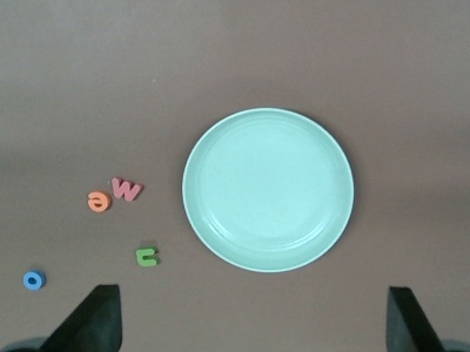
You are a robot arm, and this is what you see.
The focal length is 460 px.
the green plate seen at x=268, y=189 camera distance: 22 inches
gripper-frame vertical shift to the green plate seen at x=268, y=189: down by 2 inches
